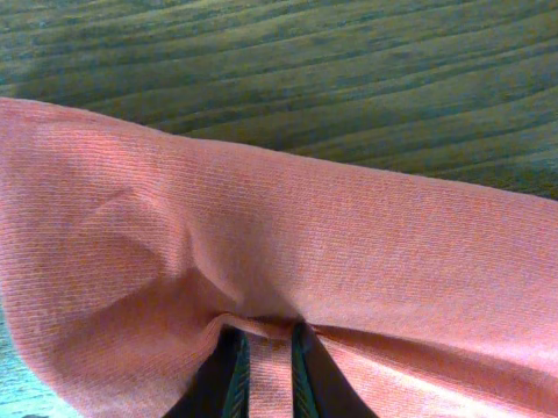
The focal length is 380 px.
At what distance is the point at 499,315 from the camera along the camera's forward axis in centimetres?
9.3

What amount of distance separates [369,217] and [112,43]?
7.1cm

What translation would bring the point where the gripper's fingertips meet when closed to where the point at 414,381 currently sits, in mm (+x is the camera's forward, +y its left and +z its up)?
(4, -38, -11)

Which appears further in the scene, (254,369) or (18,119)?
(254,369)

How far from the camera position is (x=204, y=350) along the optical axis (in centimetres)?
8.7

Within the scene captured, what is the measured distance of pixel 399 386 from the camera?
0.327 ft

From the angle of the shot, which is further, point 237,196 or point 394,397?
point 394,397

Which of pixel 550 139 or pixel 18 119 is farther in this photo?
pixel 550 139

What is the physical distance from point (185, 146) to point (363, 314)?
0.188 ft

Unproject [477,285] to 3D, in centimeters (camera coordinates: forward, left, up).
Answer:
(9.0, -4.7, -1.8)

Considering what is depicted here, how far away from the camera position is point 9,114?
75mm

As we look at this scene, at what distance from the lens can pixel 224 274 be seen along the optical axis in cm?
8.8

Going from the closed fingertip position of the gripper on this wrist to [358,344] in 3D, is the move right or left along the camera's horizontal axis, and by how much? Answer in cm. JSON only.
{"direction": "right", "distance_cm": 2.3}

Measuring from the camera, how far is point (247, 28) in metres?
0.087

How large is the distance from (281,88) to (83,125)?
0.045m

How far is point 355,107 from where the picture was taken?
0.302 feet

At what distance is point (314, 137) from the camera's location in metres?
0.093

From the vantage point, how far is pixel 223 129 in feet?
0.300

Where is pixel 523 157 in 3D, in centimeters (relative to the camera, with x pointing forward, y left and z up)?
(9.7, -6.3, 1.3)

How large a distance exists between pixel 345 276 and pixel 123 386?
56mm

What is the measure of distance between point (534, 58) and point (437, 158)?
0.033 meters

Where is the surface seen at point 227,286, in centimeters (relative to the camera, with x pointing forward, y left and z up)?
(8.9, 1.2, -1.8)

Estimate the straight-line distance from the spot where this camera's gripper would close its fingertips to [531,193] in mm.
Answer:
78
